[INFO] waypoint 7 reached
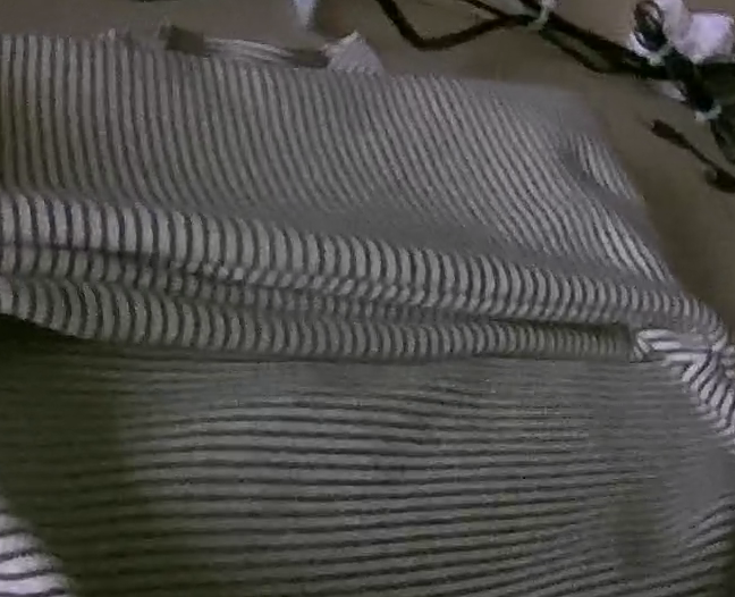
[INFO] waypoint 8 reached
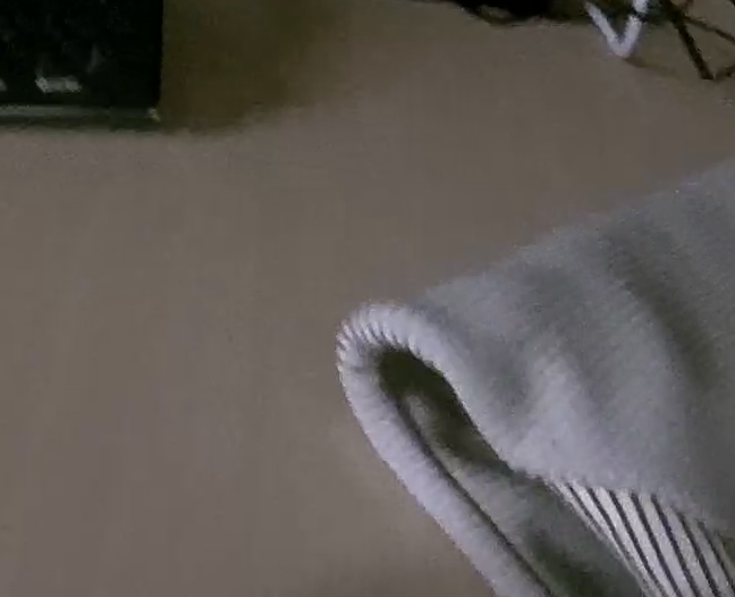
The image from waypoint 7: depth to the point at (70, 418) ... 17 centimetres
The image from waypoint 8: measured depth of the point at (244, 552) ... 19 centimetres
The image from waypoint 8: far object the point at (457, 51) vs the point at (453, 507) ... The point at (457, 51)
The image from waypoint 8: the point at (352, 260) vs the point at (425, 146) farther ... The point at (425, 146)
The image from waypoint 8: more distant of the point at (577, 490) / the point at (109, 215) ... The point at (109, 215)
